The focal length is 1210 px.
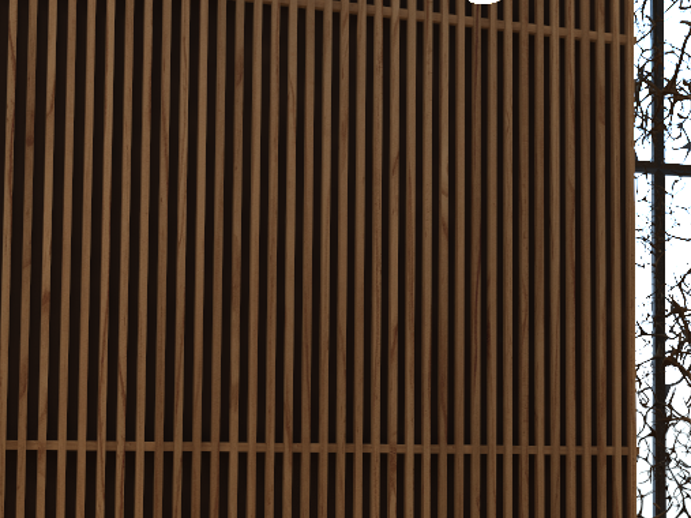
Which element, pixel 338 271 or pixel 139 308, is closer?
pixel 139 308

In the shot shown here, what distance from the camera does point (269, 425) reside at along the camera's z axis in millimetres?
5001

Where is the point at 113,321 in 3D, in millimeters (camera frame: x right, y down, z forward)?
(-947, 252, 4887)

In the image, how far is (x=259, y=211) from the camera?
5.17m

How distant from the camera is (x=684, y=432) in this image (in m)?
6.24

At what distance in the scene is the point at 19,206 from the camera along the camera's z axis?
4816mm

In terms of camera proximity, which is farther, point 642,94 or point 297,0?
point 642,94

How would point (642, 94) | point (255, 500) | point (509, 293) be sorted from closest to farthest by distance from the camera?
point (255, 500), point (509, 293), point (642, 94)

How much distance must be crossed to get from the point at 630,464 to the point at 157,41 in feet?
9.28

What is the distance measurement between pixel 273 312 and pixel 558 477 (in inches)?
59.4

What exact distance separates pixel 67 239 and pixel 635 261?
2.97 metres

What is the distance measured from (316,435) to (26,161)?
1.66 m

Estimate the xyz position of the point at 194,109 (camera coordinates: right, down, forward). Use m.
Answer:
(-0.64, -0.63, 5.13)

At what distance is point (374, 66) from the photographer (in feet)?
17.7

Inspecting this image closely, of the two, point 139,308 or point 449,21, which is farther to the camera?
point 449,21

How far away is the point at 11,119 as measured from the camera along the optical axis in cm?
480

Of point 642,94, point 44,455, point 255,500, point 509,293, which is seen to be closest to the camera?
point 44,455

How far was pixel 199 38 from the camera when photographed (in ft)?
16.9

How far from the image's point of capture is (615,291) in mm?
5658

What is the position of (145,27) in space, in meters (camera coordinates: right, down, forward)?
(-0.83, -0.95, 5.04)

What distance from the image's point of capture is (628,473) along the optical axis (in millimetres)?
5580

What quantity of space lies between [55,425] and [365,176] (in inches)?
68.0

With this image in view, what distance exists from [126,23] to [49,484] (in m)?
1.91
